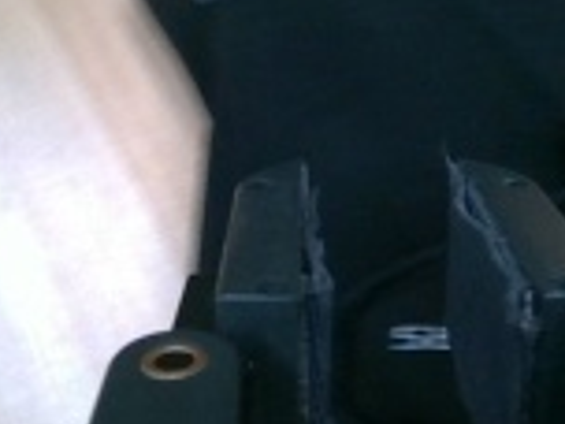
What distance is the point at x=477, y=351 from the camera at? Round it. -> Depth: 9 cm.
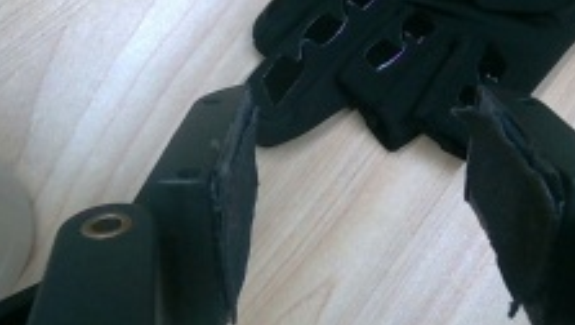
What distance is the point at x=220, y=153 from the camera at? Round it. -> Depth: 9 cm.
